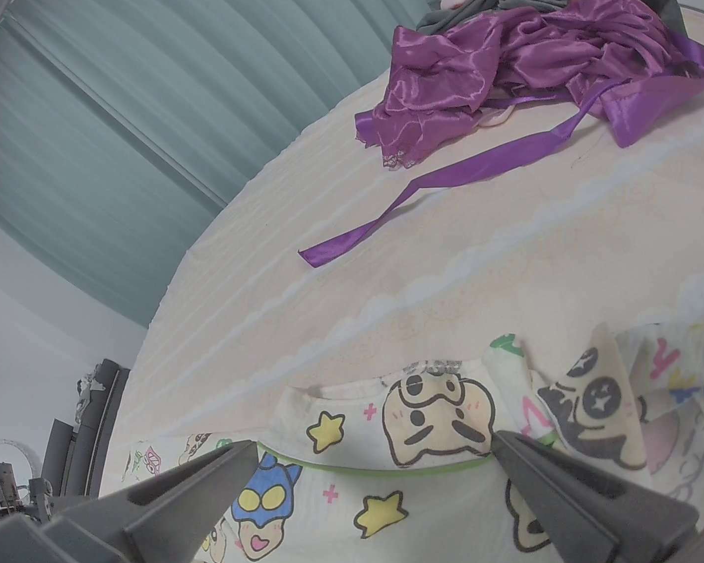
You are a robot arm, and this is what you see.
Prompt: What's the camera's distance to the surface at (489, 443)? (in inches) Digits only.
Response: 3.0

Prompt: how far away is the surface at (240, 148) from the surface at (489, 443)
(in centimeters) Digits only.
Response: 161.4

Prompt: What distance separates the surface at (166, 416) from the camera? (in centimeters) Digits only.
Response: 28.9

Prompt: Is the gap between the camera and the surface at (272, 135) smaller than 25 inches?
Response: no

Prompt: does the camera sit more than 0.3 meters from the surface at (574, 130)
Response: no

